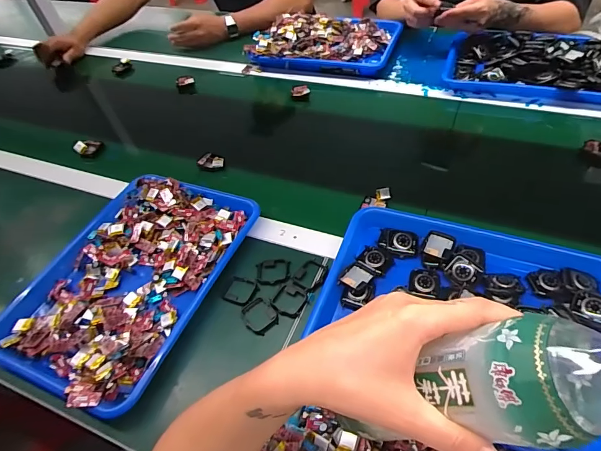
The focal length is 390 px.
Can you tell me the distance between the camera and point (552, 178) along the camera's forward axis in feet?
3.967

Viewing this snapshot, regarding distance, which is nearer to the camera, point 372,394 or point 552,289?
point 372,394

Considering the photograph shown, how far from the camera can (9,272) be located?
0.786m

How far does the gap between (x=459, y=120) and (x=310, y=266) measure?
1.476 feet

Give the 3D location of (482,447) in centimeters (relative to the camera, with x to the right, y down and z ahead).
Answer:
(9.8, 11.9, 20.2)

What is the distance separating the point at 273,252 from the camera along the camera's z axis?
1.864 feet

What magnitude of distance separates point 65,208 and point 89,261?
1.009 ft

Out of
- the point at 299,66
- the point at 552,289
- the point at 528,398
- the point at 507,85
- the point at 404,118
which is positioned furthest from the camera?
the point at 299,66

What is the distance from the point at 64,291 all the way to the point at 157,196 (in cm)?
19.2

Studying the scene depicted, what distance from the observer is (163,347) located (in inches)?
18.91

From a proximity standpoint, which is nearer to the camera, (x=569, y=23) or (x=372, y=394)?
(x=372, y=394)

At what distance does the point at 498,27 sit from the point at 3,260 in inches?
43.67

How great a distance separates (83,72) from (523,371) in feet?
5.216

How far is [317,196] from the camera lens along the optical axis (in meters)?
0.875

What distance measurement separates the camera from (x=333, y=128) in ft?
2.847

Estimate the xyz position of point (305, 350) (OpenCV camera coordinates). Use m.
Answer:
(0.004, 0.079, 0.246)

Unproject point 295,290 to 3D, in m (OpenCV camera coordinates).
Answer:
(-0.005, 0.087, 0.522)

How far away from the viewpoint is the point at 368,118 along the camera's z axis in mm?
855

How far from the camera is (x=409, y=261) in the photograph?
1.634ft

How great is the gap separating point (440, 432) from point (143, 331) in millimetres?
415

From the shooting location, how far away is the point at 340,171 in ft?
2.913

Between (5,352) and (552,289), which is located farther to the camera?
(5,352)

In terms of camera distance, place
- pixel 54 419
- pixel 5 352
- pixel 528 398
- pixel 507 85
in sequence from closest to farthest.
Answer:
pixel 528 398 → pixel 5 352 → pixel 507 85 → pixel 54 419
